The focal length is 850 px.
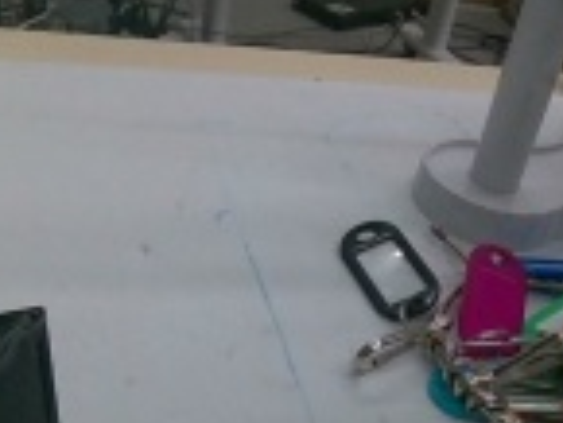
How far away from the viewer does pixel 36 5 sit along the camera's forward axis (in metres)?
1.611

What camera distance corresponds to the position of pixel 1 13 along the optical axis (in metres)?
1.620

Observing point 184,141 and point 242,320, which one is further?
point 184,141

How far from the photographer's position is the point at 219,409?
0.223 meters

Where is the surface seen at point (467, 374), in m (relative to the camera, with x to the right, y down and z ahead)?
(0.053, 0.046, 0.233)

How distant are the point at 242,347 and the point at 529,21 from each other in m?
0.149

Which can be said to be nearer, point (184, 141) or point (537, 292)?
point (537, 292)

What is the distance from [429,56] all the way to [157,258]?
77.08 inches

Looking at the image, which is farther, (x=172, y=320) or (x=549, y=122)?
(x=549, y=122)

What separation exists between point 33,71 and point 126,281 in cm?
14.3

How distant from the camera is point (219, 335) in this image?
0.813 feet

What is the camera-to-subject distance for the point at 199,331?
248 millimetres

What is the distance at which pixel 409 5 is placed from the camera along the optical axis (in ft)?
8.009

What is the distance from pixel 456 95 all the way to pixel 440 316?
19.4cm

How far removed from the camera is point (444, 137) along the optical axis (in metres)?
0.380

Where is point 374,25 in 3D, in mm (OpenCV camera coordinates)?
(263, -509, 2373)

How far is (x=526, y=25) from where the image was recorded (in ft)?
0.956

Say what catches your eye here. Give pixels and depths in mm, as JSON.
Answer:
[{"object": "white stand", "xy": [545, 25], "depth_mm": 286}]
